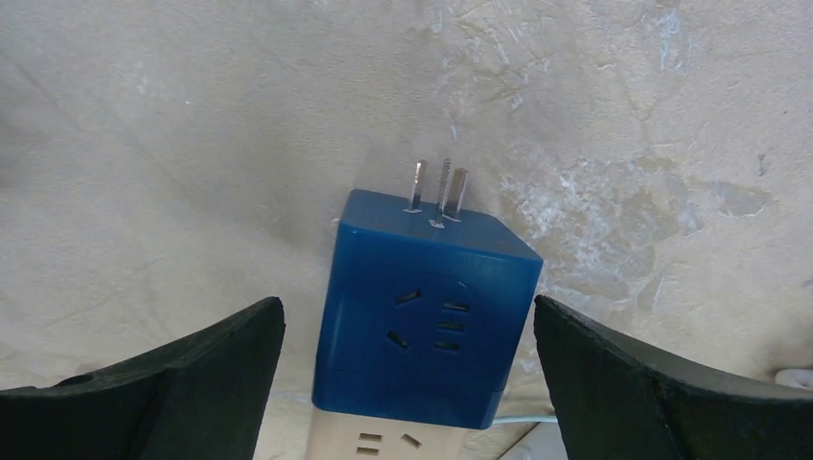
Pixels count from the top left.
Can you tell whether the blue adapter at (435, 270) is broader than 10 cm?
no
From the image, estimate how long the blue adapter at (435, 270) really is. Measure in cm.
I'd say 9.1 cm.
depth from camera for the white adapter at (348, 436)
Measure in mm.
143 mm, roughly.
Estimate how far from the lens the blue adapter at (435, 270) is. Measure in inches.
4.6 in or so.
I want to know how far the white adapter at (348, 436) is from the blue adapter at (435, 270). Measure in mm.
They're about 71 mm apart.
